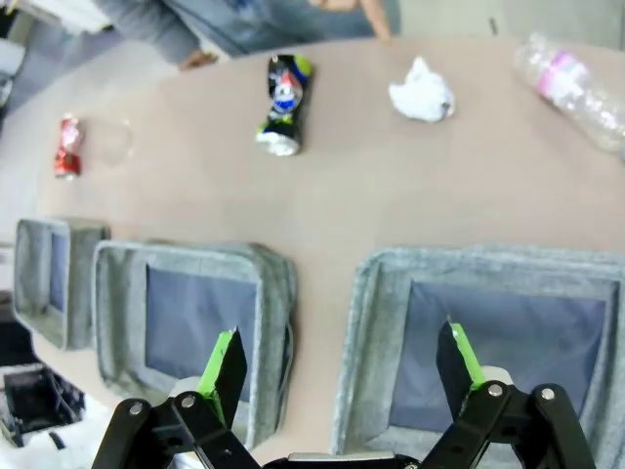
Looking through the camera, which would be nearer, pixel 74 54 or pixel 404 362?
pixel 404 362

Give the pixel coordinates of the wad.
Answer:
(422, 92)

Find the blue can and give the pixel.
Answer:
[283, 106]

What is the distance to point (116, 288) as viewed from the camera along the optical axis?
479 mm

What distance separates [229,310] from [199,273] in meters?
0.066

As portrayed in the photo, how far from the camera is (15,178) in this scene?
8.680 ft

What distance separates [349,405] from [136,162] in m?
0.488

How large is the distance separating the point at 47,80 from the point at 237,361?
395.5cm

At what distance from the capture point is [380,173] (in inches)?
14.70

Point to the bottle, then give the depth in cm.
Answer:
(576, 84), 24.7 cm

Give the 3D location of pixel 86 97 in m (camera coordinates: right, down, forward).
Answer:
(-1.713, -1.125, 2.217)

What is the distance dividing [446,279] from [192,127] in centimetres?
39.8

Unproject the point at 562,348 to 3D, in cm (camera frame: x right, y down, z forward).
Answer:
(24.8, 10.2, 27.9)

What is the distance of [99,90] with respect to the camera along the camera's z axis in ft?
7.047

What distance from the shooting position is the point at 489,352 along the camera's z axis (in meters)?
0.312

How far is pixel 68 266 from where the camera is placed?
1.556ft

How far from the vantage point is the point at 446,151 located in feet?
1.133

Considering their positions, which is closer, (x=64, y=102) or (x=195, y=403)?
(x=195, y=403)

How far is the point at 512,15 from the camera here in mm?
1065
